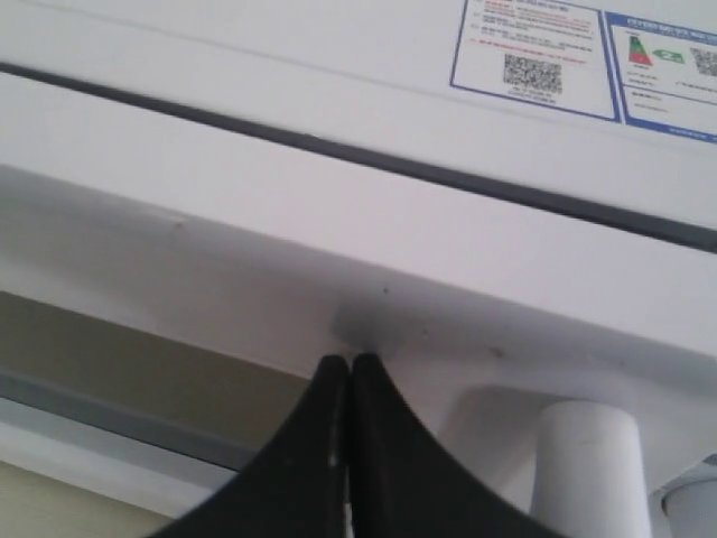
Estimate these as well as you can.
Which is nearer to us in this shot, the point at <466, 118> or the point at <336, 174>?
the point at <336, 174>
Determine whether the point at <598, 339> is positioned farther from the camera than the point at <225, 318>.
no
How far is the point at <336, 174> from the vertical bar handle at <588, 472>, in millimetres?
74 mm
